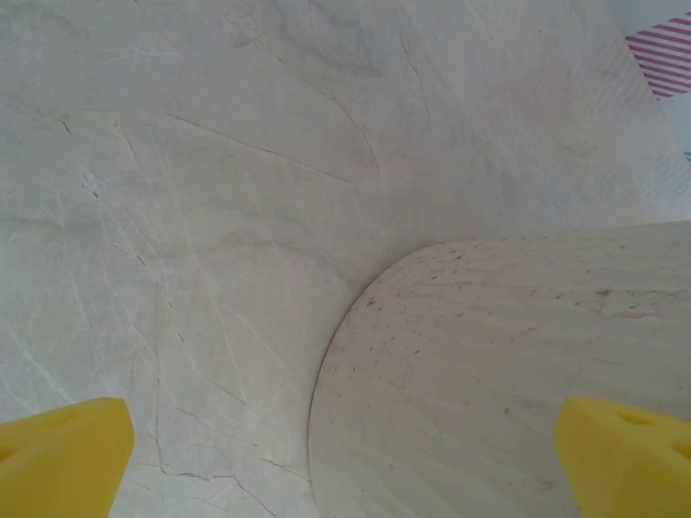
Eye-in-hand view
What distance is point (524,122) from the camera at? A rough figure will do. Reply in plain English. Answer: It's 321 millimetres away.
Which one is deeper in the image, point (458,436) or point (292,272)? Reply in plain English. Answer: It's point (292,272).
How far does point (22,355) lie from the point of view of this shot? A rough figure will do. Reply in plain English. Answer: 162 millimetres, roughly.
